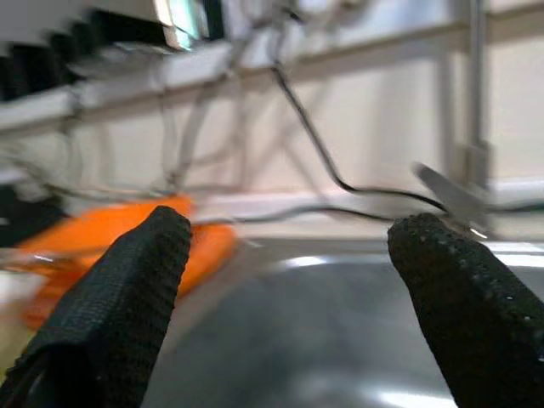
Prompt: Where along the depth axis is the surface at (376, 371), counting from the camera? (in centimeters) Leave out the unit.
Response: 36.1

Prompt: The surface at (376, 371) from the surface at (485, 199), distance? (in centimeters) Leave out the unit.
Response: 21.0

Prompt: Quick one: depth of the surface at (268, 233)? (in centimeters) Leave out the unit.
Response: 42.1

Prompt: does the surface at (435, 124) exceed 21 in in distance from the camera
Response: No

